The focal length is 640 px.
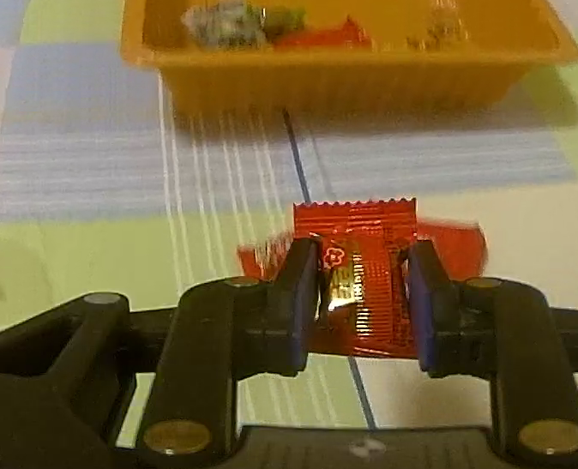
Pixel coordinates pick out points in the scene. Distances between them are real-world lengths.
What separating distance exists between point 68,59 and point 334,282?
0.313 meters

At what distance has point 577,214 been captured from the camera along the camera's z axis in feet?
1.194

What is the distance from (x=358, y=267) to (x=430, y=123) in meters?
0.264

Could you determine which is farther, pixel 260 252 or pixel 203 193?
pixel 203 193

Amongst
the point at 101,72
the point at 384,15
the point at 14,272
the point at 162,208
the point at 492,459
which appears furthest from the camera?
the point at 384,15

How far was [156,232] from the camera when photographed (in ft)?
1.094

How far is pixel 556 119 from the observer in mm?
412

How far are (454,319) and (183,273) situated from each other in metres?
0.234

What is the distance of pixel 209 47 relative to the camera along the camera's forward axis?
0.388 meters

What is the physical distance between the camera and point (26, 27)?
0.410 metres

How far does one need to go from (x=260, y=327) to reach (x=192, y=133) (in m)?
0.288

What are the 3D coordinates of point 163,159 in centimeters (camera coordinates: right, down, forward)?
(-7.2, -4.1, 36.1)

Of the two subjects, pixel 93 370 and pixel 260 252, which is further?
pixel 260 252

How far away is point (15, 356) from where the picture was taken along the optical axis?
8.4 cm

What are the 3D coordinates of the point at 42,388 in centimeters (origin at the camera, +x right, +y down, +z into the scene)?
(-3.0, 2.0, 7.3)

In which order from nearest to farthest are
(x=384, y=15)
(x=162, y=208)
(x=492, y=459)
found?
(x=492, y=459) → (x=162, y=208) → (x=384, y=15)

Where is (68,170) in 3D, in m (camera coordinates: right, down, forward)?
(-0.125, -0.032, 0.348)

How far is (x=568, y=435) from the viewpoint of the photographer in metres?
0.063

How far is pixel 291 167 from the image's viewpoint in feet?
1.212

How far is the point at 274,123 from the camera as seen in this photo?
0.387 metres

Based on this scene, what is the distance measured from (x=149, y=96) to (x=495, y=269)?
230 mm

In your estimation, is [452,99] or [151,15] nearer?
[151,15]

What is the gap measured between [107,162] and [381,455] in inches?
12.53
